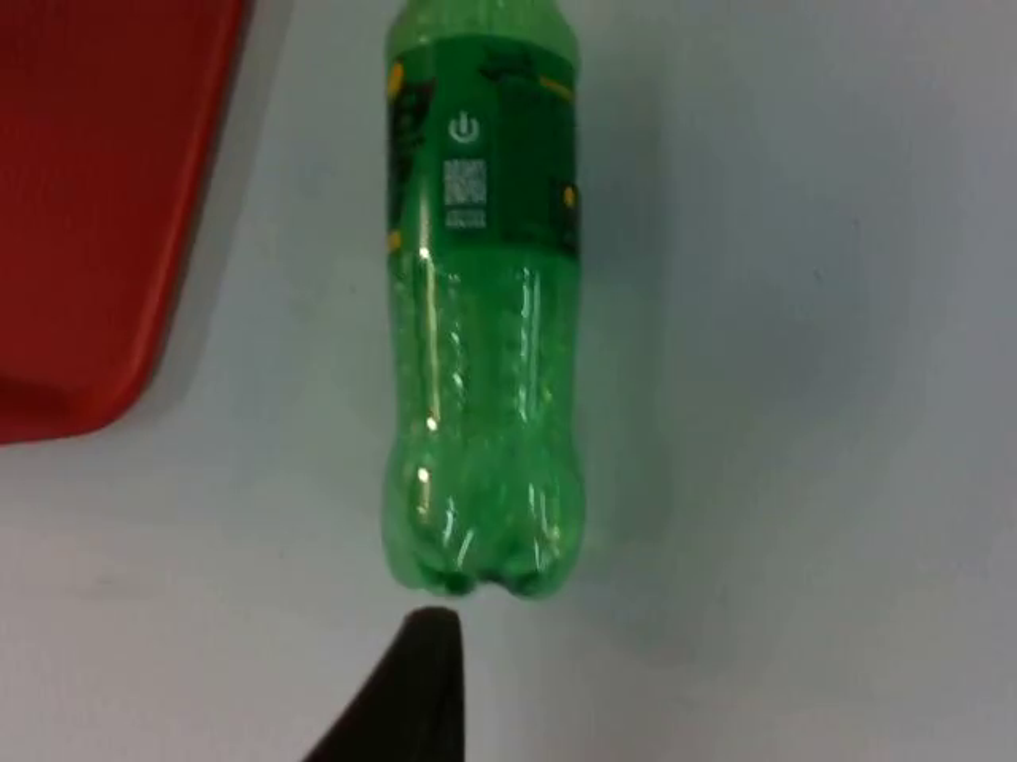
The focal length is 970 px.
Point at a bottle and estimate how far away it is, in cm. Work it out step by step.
Position in the image: (485, 499)
Opposite edges: (390, 299), (579, 299)
Size in the image = 579 - 390 = 189 px
Actual size: about 5.6 cm
Distance from the camera = focal length * actual size / size in the image = 970 * 5.6 / 189 = 28.7 cm
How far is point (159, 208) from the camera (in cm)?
32.6
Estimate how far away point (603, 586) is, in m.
0.33
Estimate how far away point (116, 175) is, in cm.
32.7
